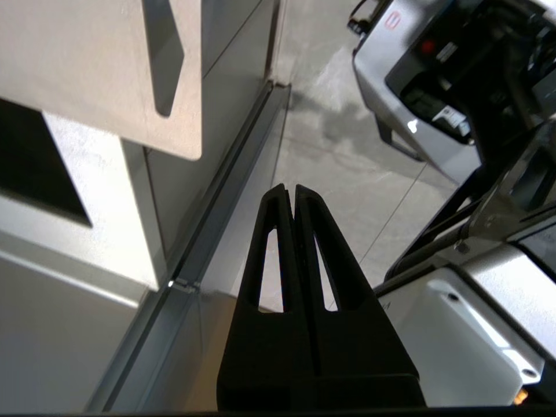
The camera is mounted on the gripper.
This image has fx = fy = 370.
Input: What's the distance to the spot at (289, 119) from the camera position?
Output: 134.6 centimeters
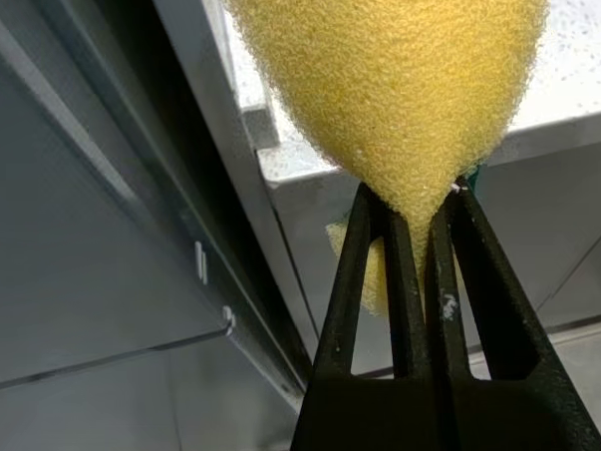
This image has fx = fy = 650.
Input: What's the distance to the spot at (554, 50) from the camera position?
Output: 38.9 centimeters
